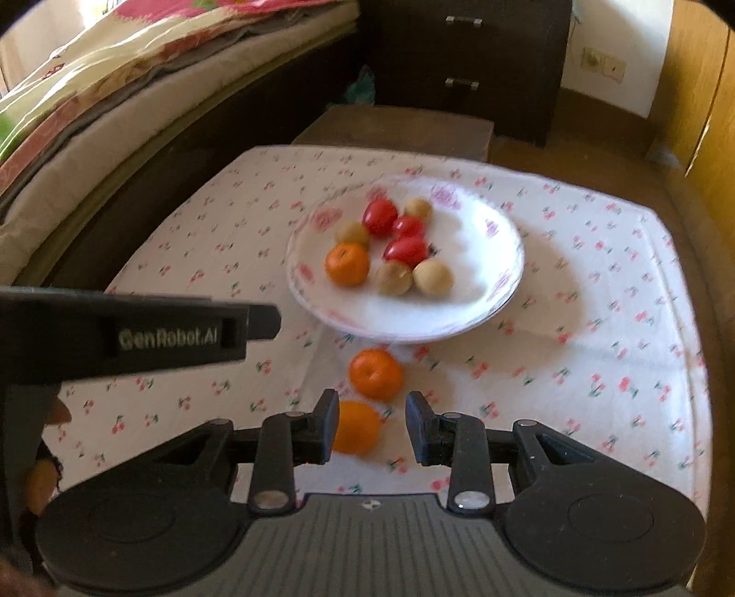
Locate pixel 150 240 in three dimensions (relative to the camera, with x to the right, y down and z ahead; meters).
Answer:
(-0.255, -0.092, 0.334)

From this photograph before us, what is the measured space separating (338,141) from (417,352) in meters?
0.342

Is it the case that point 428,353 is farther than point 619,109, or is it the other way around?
point 619,109

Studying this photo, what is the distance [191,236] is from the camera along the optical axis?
330 mm

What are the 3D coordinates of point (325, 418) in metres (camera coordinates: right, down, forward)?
(-0.015, 0.033, 0.110)

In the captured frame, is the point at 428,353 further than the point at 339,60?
No

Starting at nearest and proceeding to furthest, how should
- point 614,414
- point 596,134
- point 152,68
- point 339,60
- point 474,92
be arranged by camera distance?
1. point 614,414
2. point 152,68
3. point 339,60
4. point 474,92
5. point 596,134

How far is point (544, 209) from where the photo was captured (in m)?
0.318

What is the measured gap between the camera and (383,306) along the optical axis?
0.256 meters

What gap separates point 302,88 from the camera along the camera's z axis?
0.578 meters

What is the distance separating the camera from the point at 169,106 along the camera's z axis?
32.4 cm

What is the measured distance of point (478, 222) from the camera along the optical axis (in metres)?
0.284

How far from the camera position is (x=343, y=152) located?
405mm

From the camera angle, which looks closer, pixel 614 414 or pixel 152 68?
pixel 614 414

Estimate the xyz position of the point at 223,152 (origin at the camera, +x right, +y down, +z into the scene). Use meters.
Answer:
(-0.223, -0.255, 0.444)

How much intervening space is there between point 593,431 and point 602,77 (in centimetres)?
132.4

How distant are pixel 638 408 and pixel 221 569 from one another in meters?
0.271

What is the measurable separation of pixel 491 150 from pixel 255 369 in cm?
88.8

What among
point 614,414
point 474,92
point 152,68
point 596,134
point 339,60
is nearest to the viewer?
point 614,414

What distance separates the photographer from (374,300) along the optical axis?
260mm

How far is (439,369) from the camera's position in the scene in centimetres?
22.9

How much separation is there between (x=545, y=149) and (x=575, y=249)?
0.786 metres

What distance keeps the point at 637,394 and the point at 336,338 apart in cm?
23.7
